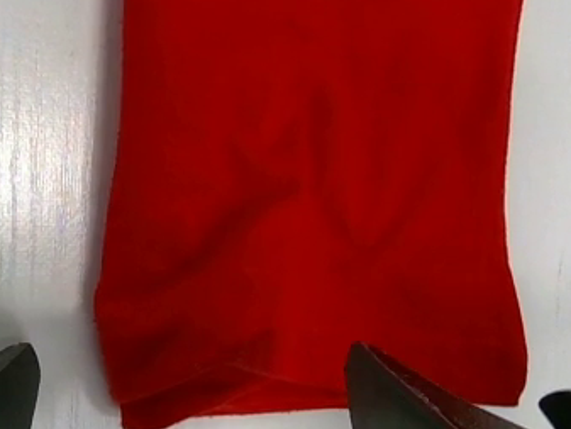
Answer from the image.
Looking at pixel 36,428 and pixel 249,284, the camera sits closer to pixel 36,428.
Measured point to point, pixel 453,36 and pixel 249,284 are 0.111 m apart.
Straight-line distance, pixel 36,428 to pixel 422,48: 0.156 m.
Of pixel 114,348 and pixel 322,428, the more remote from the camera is pixel 322,428.
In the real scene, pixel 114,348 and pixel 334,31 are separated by 0.101 m, point to point.
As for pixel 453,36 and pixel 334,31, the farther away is pixel 453,36.
